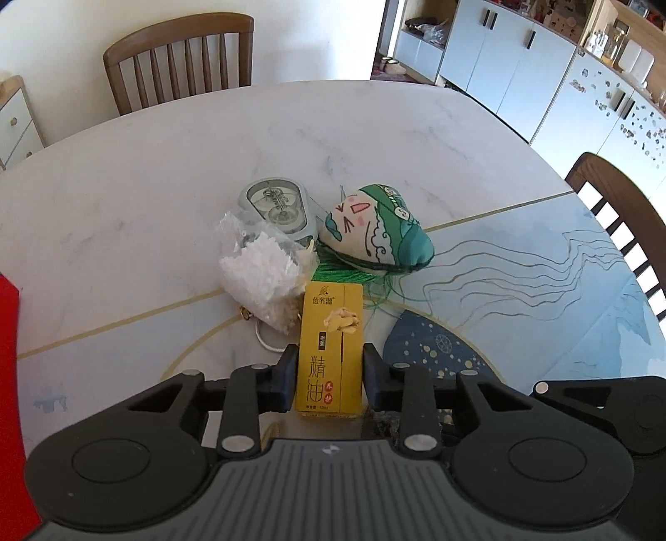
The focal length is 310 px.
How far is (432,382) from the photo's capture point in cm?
9.3

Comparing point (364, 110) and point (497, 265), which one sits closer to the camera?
point (497, 265)

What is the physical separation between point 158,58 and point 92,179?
0.74 m

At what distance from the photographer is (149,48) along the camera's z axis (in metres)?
0.59

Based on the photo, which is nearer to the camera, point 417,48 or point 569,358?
point 569,358

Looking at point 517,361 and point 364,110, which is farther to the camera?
point 364,110

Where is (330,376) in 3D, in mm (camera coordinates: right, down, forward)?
(0, 44, 133)

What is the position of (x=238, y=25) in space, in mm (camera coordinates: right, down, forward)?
(-264, -722, 649)

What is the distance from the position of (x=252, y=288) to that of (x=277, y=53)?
107.4cm

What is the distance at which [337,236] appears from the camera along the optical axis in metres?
0.19

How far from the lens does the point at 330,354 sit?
0.455 feet

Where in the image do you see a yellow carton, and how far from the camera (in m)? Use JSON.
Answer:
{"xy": [331, 350], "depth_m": 0.140}

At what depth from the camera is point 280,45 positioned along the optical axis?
0.85m

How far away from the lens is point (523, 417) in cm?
6.1

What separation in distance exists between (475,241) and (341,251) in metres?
0.13

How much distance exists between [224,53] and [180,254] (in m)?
0.88

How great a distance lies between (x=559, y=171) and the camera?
4.864 feet

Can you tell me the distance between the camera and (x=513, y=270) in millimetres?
233
